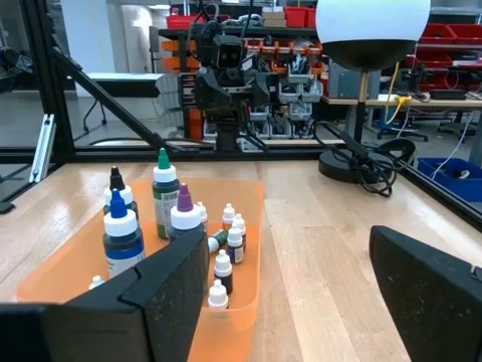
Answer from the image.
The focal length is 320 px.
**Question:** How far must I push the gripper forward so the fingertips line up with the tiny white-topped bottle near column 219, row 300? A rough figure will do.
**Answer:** About 13 centimetres

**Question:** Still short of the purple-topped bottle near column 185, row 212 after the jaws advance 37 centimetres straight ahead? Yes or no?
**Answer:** No

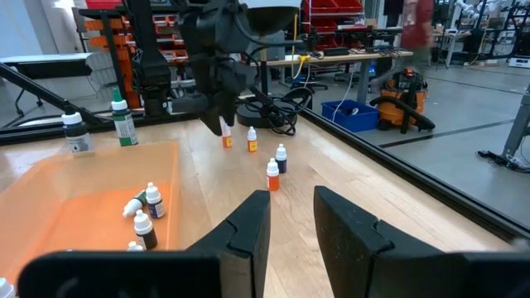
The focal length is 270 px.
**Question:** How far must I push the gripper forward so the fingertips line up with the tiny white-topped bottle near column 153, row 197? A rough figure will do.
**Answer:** About 20 centimetres

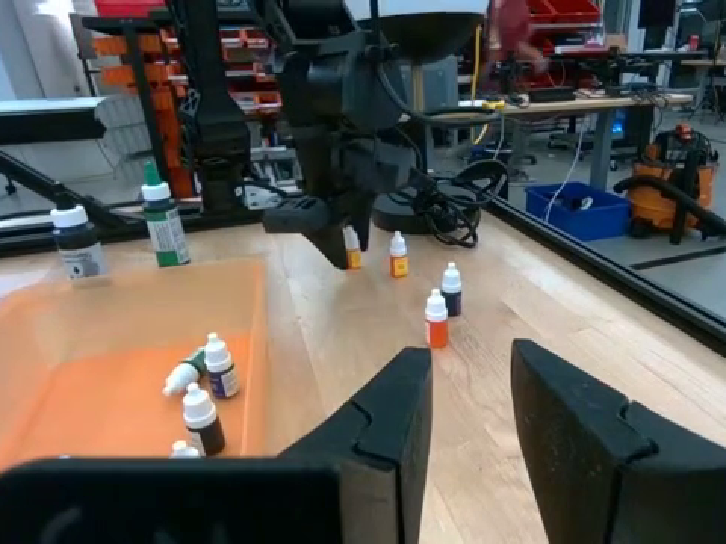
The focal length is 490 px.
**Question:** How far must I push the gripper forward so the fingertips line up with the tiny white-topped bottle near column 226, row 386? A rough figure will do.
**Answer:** About 20 centimetres

